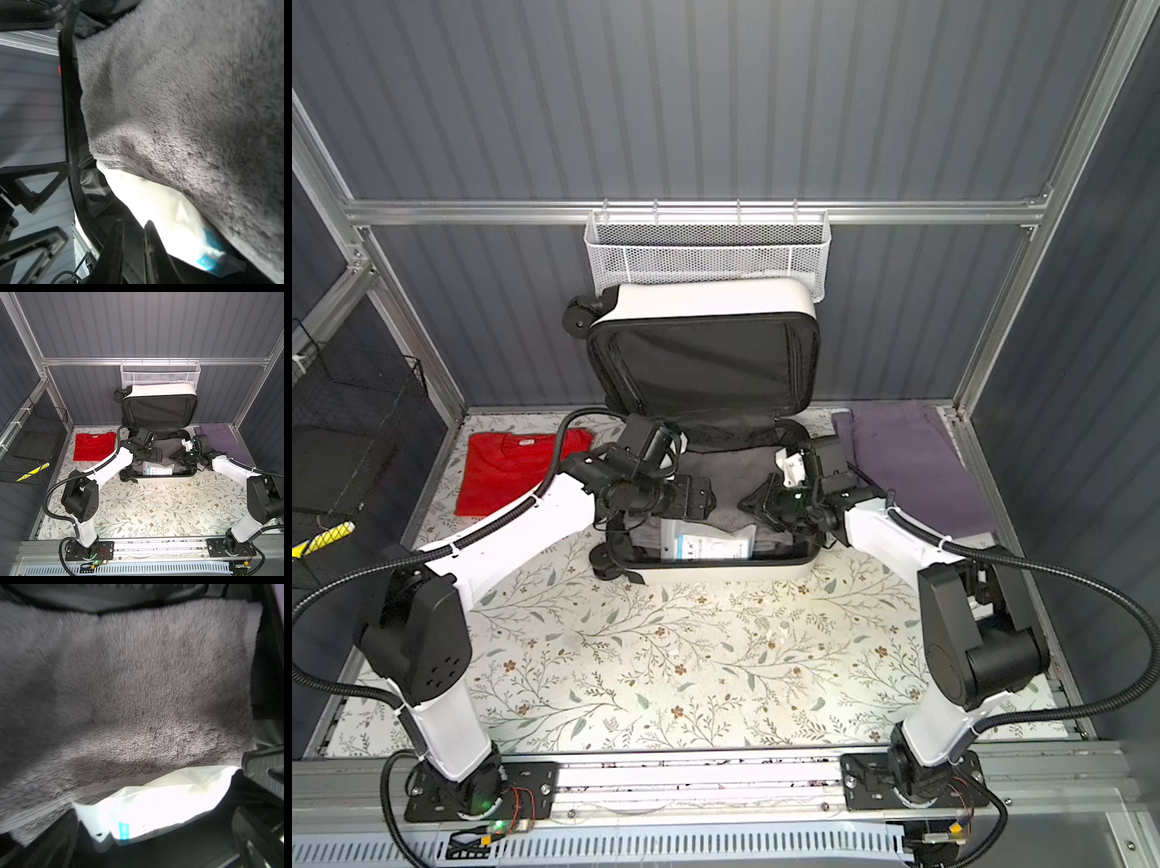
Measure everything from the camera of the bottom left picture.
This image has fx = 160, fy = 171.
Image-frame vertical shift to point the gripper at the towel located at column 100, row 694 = up
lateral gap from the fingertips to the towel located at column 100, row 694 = 5.7cm to the left
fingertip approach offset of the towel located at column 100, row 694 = 10.7cm
